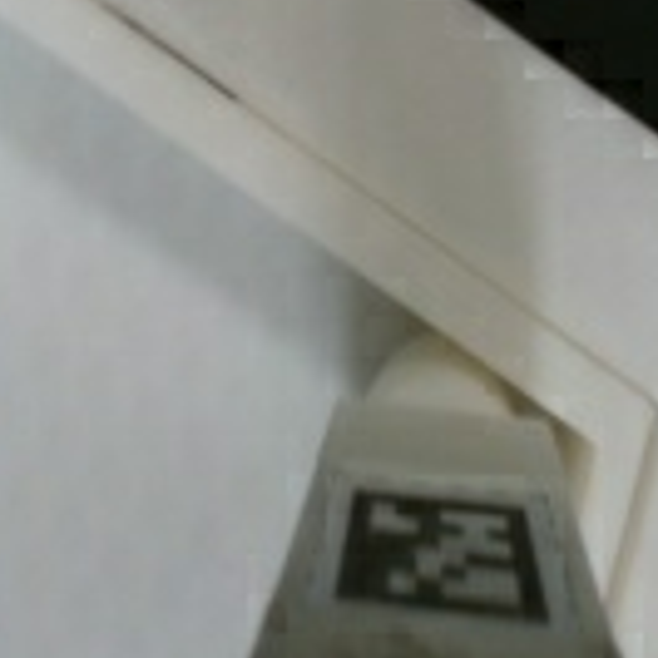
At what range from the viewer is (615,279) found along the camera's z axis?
0.115 m

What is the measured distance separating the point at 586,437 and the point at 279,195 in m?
0.052

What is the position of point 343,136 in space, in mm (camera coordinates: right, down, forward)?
(2, -16, 119)

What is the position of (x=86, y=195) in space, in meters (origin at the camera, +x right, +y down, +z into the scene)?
(-0.045, -0.014, 0.152)

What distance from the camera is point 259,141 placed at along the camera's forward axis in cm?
12.1

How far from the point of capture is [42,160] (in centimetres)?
15.3

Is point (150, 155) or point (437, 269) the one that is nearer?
point (437, 269)

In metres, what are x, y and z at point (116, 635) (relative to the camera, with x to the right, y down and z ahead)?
(-0.042, 0.034, 0.158)

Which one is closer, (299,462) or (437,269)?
(437,269)

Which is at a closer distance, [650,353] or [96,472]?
[650,353]

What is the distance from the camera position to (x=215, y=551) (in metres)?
0.154

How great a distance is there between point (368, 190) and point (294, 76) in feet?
0.048

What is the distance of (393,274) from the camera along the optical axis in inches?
4.72

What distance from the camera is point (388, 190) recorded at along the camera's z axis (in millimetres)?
119

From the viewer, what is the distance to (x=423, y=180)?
118 mm

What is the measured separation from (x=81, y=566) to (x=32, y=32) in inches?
2.39

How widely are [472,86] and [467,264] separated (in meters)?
0.015

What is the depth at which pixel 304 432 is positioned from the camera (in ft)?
0.491

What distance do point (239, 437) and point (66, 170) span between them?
42 mm

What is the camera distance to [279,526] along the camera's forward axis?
152 mm
